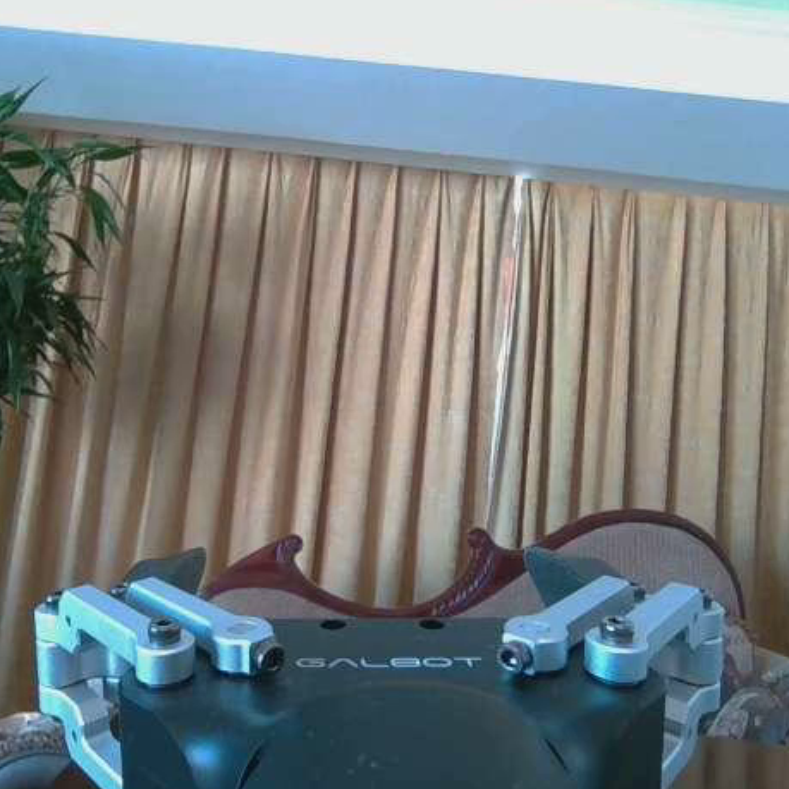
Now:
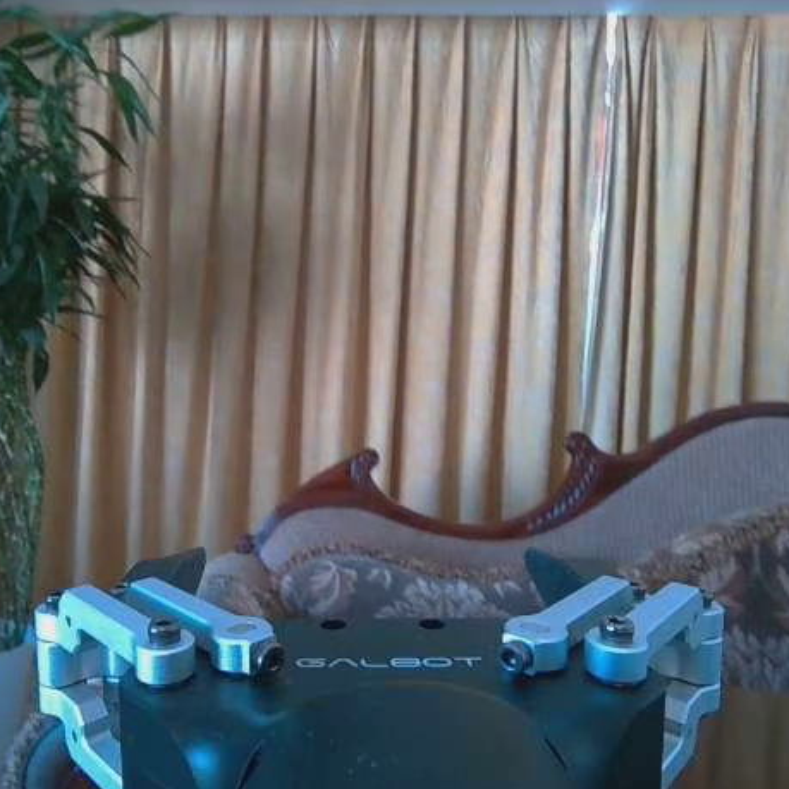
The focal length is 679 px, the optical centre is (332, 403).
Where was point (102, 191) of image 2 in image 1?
[66, 288]
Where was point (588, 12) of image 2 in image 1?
[500, 173]
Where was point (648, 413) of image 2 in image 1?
[545, 513]
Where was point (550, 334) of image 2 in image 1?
[461, 439]
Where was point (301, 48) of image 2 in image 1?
[256, 178]
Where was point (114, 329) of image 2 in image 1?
[62, 410]
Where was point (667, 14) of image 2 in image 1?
[564, 181]
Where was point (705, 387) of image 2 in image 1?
[593, 493]
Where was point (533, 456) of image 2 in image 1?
[442, 548]
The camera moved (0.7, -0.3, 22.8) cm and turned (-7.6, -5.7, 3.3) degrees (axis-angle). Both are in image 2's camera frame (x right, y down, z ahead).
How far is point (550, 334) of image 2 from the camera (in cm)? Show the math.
In image 1: (461, 439)
Lens distortion: small
With the camera's turn undone = (461, 439) rotated by (7.6, 5.7, -3.3) degrees = (532, 339)
Disparity in x = 532 - 550 = -18 px
Pixels from centre = 532 - 332 = 200 px
Depth = (focal length · move right - pixels from centre · move ahead) / disparity = (679 · 0.7 - 200 · 22.8) / (-18) = (475.3 - 4560) / (-18) = -4084.7 / (-18) = 226.9 cm
